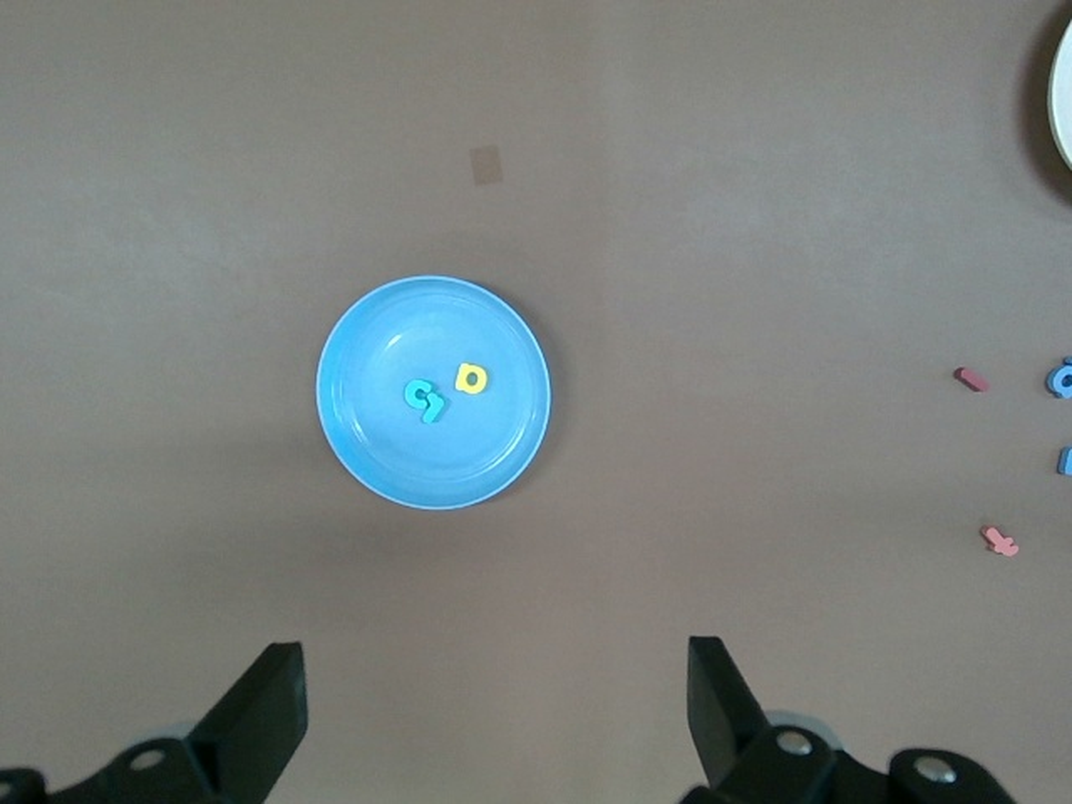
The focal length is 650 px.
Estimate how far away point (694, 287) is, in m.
0.548
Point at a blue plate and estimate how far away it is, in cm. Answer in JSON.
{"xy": [432, 431], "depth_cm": 57.0}
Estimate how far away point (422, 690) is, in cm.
61.9
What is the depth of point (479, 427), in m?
0.568
